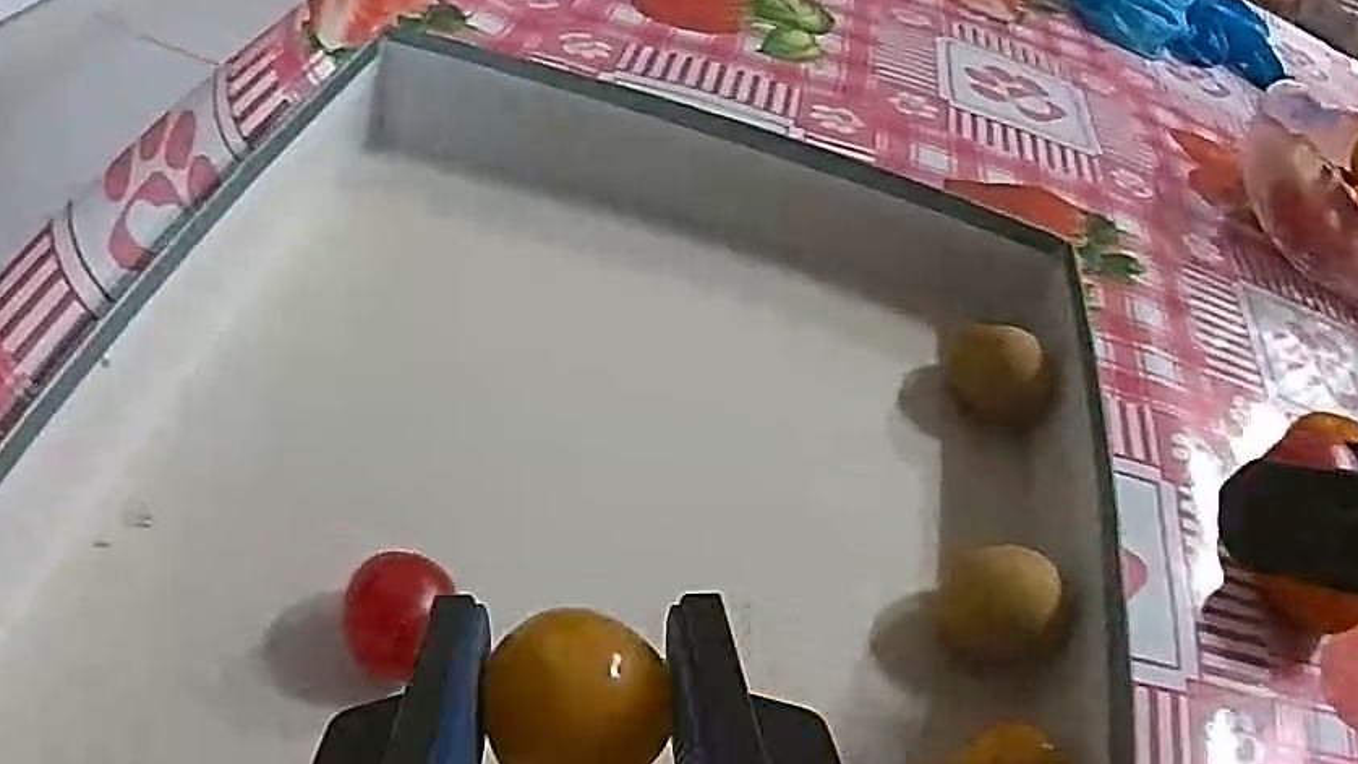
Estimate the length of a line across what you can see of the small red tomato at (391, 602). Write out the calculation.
Actual span ≈ 2.3 cm
Endpoints: (358, 663), (420, 553)
Span in pixels = √((420 − 358)² + (663 − 553)²) = 126 px
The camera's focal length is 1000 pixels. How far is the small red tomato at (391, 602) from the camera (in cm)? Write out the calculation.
Depth = focal length × actual span ÷ span in pixels = 1000 × 2.3 ÷ 126 = 18.3 cm
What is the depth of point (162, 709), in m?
0.17
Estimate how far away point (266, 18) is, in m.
1.43
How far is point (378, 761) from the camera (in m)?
0.09
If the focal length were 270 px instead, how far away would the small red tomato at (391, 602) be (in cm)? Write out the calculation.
Depth = focal length × actual span ÷ span in pixels = 270 × 2.3 ÷ 126 = 4.9 cm
